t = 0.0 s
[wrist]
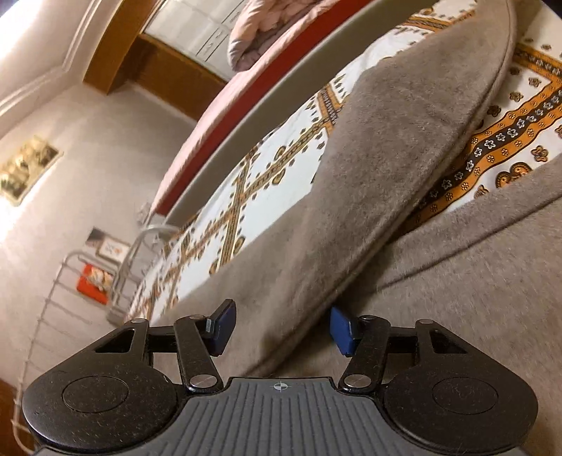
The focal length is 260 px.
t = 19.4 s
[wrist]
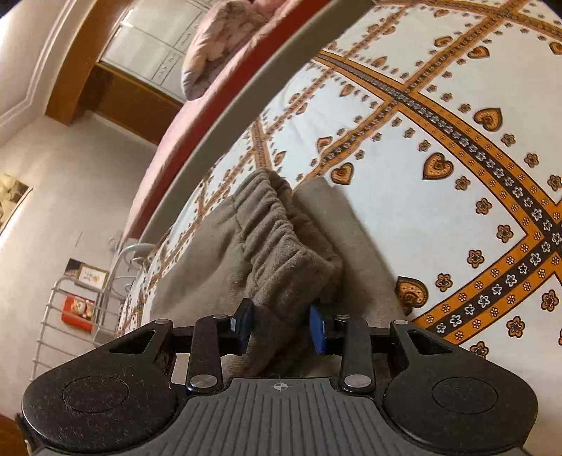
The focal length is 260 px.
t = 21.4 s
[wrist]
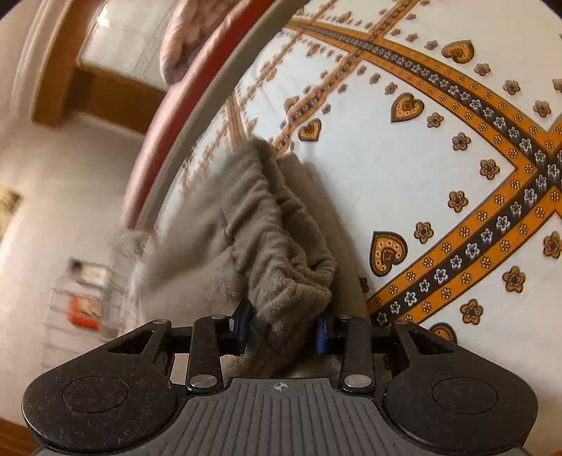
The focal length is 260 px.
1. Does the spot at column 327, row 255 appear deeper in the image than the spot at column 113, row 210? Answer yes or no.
No
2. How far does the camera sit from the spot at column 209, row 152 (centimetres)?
47 centimeters
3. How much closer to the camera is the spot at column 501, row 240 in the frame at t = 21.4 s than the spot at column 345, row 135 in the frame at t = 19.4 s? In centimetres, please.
18 centimeters
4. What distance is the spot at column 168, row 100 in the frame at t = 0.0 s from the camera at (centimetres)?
348 centimeters
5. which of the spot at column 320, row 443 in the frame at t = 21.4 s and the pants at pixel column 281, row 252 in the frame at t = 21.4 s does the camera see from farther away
The pants at pixel column 281, row 252 in the frame at t = 21.4 s
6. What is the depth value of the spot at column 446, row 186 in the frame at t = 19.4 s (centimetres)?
16 centimeters
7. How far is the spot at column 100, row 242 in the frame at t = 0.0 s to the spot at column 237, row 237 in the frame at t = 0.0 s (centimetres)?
250 centimeters
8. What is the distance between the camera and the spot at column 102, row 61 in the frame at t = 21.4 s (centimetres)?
228 centimeters
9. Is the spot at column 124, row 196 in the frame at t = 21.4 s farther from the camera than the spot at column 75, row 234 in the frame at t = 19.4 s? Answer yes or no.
Yes
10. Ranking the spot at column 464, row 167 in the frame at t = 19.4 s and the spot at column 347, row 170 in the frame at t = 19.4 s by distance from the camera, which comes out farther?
The spot at column 347, row 170 in the frame at t = 19.4 s
